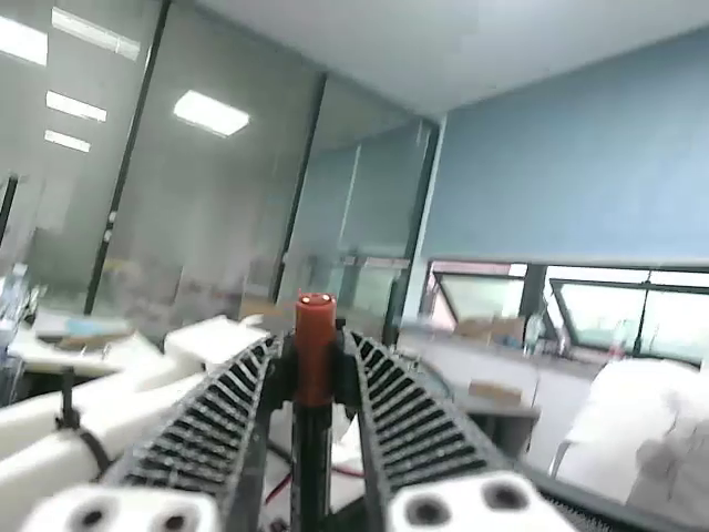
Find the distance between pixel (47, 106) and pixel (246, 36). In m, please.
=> 0.91 m
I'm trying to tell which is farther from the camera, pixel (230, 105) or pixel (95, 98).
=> pixel (230, 105)
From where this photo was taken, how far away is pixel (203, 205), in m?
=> 2.18 m
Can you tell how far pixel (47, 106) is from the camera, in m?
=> 1.88 m
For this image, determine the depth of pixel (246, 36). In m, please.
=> 2.31 m
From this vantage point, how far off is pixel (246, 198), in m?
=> 2.29 m
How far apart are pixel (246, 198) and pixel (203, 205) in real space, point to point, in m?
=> 0.20 m
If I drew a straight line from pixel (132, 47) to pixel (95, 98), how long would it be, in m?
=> 0.27 m
